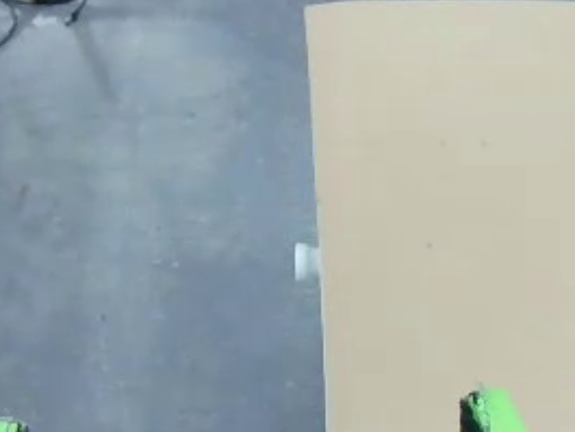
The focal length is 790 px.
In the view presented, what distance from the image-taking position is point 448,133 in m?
0.58

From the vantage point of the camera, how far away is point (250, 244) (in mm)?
1507

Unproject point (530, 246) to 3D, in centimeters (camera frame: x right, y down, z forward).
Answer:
(17.3, 2.2, 54.2)

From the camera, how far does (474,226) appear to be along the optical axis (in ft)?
1.80

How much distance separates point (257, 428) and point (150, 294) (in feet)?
1.07

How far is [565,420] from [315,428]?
90.0cm

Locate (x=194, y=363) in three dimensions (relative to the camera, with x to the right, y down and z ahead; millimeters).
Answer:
(-166, 267, 1399)

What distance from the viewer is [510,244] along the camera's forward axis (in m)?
0.54

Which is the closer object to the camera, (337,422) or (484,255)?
(337,422)

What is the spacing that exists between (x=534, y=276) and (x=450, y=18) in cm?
23.0

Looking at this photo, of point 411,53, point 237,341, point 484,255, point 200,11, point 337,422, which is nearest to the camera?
point 337,422

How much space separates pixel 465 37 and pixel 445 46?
2.0 centimetres

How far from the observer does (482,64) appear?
2.003 feet

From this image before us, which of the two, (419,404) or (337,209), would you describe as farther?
(337,209)

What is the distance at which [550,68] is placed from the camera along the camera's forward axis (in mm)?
609

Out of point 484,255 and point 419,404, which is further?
point 484,255

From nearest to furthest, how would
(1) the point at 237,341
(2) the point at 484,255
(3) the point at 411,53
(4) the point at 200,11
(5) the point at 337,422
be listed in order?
(5) the point at 337,422 < (2) the point at 484,255 < (3) the point at 411,53 < (1) the point at 237,341 < (4) the point at 200,11

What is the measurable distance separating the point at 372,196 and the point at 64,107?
1.24 metres

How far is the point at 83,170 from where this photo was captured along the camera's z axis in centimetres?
158.3

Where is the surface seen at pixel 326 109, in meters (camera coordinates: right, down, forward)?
(0.030, -0.080, 0.591)

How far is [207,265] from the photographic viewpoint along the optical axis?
4.874 feet

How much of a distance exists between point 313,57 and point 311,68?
0.42 inches

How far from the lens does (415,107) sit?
59.2cm
